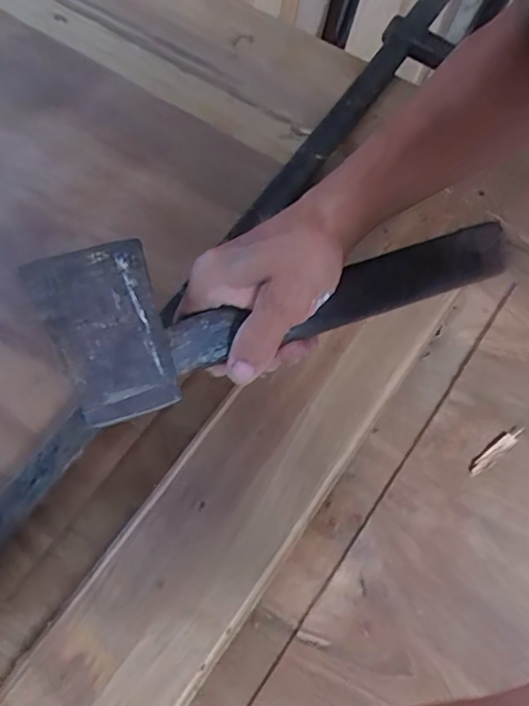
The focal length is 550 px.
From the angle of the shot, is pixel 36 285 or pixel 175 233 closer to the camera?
pixel 36 285

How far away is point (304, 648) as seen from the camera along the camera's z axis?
411mm

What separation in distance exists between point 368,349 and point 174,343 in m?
0.205

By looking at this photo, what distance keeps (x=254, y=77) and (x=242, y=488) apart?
0.465m

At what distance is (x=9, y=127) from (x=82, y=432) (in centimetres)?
34.6

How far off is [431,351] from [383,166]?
203 mm

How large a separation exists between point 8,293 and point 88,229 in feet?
0.321

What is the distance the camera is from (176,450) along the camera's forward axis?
468 mm

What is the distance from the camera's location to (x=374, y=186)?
356mm

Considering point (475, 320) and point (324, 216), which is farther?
point (475, 320)

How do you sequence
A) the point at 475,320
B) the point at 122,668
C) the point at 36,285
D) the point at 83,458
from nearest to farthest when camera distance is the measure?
1. the point at 36,285
2. the point at 122,668
3. the point at 83,458
4. the point at 475,320

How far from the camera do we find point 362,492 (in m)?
0.458

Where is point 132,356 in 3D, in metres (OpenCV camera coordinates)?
(-0.080, 0.002, 0.336)

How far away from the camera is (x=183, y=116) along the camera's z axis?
605 millimetres

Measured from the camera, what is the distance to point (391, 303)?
39.2 cm

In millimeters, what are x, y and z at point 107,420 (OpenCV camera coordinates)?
(-92, 39, 323)

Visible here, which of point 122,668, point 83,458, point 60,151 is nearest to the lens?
point 122,668

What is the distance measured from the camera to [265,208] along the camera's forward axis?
1.812ft

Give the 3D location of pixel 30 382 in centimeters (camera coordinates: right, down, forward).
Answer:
(-20.8, 2.6, 49.0)

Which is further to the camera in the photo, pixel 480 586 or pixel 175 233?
pixel 175 233

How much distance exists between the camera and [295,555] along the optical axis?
44.1 centimetres

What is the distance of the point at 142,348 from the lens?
0.338 meters

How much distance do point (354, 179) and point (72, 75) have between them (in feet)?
1.399
